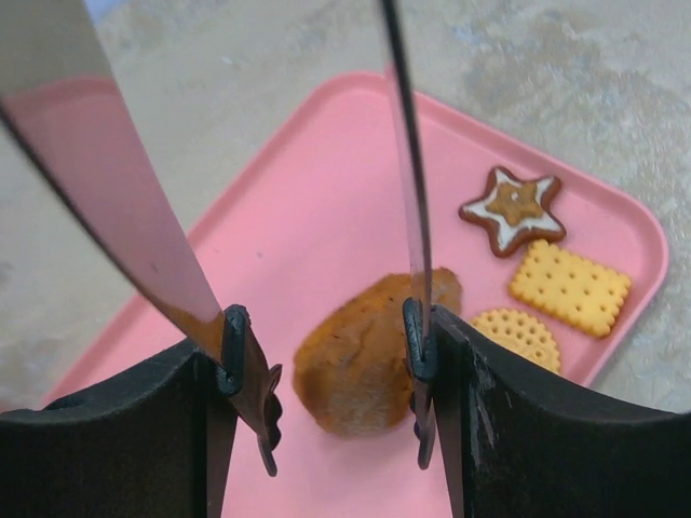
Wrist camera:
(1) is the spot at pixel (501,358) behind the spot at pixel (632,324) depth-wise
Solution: no
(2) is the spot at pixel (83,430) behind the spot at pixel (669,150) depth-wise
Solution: no
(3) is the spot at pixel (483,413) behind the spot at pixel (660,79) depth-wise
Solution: no
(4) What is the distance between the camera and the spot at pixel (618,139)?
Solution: 24.9 cm
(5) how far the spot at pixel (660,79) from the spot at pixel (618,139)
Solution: 4.4 cm
